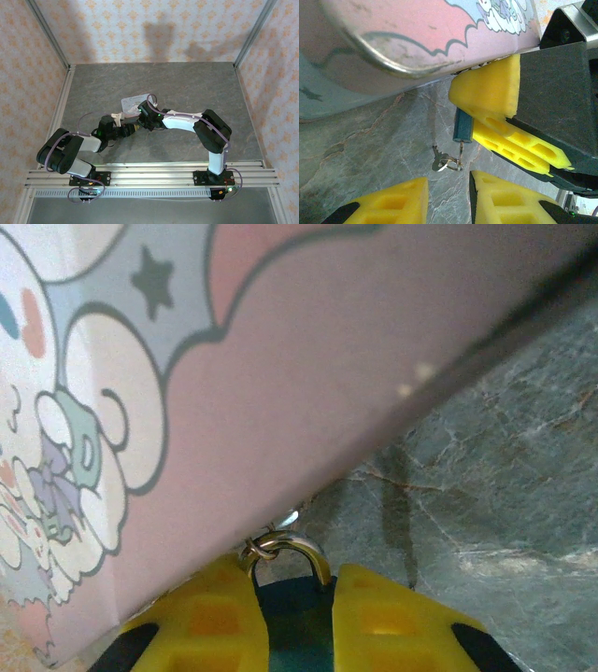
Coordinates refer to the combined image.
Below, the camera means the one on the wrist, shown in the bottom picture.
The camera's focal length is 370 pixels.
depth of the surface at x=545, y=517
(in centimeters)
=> Roughly 8.7cm.
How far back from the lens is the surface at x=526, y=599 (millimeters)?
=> Roughly 96mm.
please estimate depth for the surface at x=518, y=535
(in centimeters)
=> Roughly 9.2cm.
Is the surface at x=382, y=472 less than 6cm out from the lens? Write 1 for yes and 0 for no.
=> 0
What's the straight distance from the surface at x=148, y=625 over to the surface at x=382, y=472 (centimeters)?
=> Roughly 7.3cm.
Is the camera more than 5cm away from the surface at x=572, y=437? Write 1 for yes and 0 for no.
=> 1
